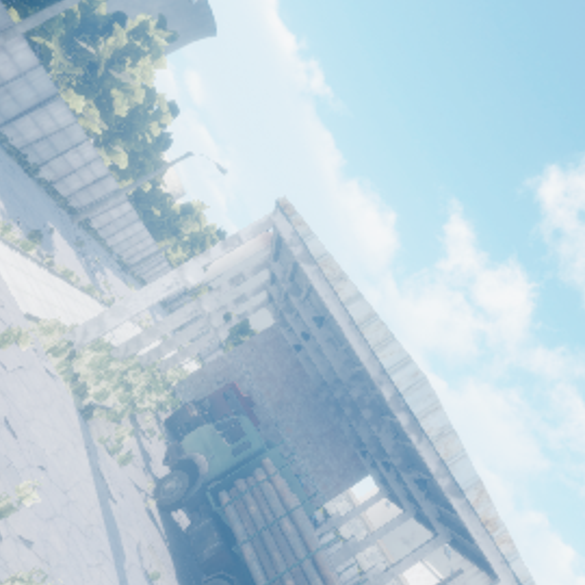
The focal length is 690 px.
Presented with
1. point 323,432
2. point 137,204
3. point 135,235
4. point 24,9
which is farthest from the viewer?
point 137,204

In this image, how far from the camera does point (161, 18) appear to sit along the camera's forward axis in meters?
41.5

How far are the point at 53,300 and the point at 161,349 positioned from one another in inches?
424

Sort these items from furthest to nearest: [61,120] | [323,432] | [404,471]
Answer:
[323,432]
[61,120]
[404,471]

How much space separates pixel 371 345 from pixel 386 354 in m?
0.53

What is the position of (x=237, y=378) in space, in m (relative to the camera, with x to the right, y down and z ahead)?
(-3.38, 5.11, 41.82)

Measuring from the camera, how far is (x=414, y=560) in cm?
2755

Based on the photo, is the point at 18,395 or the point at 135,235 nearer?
the point at 18,395

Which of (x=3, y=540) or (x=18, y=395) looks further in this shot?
(x=18, y=395)

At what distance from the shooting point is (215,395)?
1487 inches

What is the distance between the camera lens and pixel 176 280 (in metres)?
21.6

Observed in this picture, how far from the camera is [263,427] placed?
41482 mm

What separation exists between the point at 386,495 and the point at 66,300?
23.1 meters

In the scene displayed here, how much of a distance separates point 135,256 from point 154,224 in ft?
12.8

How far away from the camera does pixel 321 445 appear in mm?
41520

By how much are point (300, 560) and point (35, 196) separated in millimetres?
25031

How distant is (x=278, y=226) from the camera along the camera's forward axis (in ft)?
72.4

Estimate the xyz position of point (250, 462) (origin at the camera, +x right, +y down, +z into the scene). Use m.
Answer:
(-1.26, 4.93, 20.27)

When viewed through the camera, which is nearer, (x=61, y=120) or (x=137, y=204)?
(x=61, y=120)

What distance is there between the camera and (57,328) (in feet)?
65.8

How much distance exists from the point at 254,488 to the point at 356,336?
218 inches

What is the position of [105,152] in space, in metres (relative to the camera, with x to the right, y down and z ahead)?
(-13.57, -10.13, 49.51)

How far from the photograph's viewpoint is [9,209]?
25.9 m
